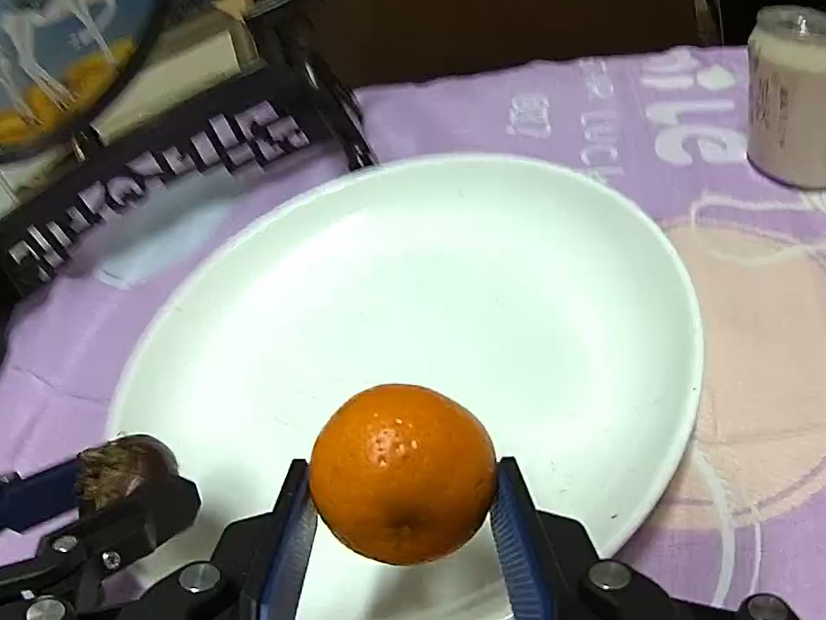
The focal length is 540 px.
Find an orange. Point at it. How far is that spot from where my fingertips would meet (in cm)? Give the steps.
Where the fingertips would meet: pixel (412, 486), depth ~ 12.9 cm
Orange: pixel (402, 471), depth ~ 10.8 cm
Forward = object depth - fingertip depth = 10.8 - 12.9 = -2.1 cm
Right of the fingertips ~ -0.2 cm
Down from the fingertips ~ -0.9 cm
Total distance = sqrt(forward**2 + right**2 + down**2) = sqrt((-2.1)**2 + (-0.2)**2 + (-0.9)**2) = 2.3 cm
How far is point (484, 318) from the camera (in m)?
0.240
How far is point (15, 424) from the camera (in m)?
0.312
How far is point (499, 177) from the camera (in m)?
0.270
